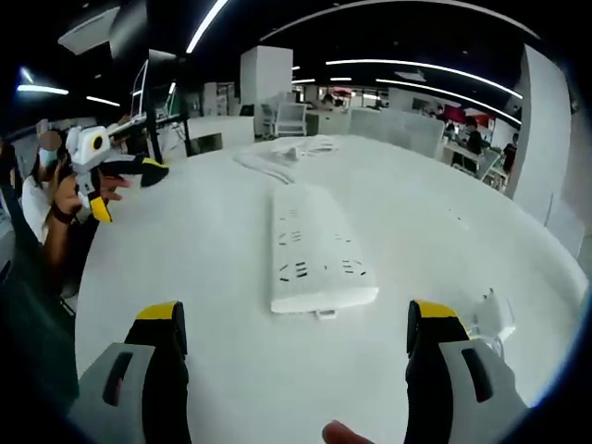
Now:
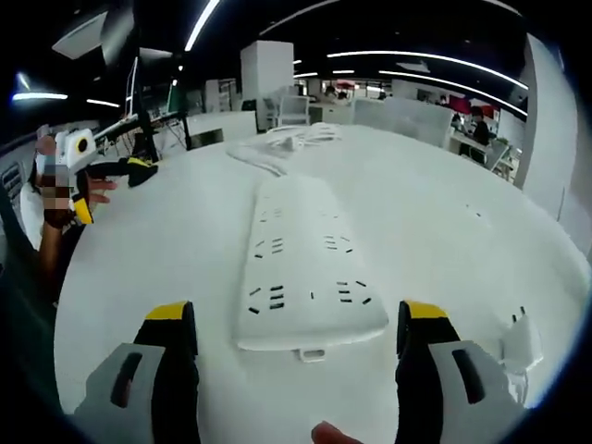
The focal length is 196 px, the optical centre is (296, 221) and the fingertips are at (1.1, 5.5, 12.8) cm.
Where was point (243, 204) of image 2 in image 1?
[253, 209]
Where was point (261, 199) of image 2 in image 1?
[276, 202]
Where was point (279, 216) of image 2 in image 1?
[294, 216]
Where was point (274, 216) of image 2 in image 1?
[290, 216]
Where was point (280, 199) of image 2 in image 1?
[292, 203]
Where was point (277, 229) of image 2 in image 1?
[294, 225]
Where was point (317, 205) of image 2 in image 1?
[325, 208]
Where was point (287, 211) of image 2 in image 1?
[299, 212]
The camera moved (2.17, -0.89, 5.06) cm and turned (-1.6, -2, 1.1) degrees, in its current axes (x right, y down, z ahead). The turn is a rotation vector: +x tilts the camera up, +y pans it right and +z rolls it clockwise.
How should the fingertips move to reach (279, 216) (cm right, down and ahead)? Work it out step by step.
Same point in image 1: (294, 216)
Lens distortion: small
Without the rotation = (294, 216) rotated by (1.6, 2, -1.1) degrees = (301, 210)
Parallax in x = 301 - 279 = 22 px
Pixels from centre = 301 - 296 = 5 px
Depth = (focal length * move right - pixels from centre * move ahead) / parallax = (196 * 2.17 - 5 * 5.06) / 22 = (425.32 - 25.3) / 22 = 400.02 / 22 = 18.2 cm
Right of the camera = (x - centre x) * depth / focal length = (279 - 296) * 18.2 / 196 = -1.6 cm
Down from the camera = (y - centre y) * depth / focal length = (216 - 221) * 18.2 / 196 = -0.5 cm
From the fingertips = (right, down, depth) - fingertips = (-1.6, -0.5, 18.2) - (1.1, 5.5, 12.8) = (-2.7, -6.0, 5.4) cm
Between the fingers? no
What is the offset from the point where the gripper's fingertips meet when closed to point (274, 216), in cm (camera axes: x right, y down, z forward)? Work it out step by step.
Same point in image 1: (290, 216)
Lens distortion: small
Without the rotation = (290, 216) rotated by (1.6, 2, -1.1) degrees = (297, 211)
Parallax in x = 297 - 274 = 23 px
Pixels from centre = 297 - 296 = 1 px
Depth = (focal length * move right - pixels from centre * move ahead) / parallax = (196 * 2.17 - 1 * 5.06) / 23 = (425.32 - 5.06) / 23 = 420.26 / 23 = 18.3 cm
Right of the camera = (x - centre x) * depth / focal length = (274 - 296) * 18.3 / 196 = -2.1 cm
Down from the camera = (y - centre y) * depth / focal length = (216 - 221) * 18.3 / 196 = -0.5 cm
From the fingertips = (right, down, depth) - fingertips = (-2.1, -0.5, 18.3) - (1.1, 5.5, 12.8) = (-3.2, -6.0, 5.5) cm
Between the fingers? no
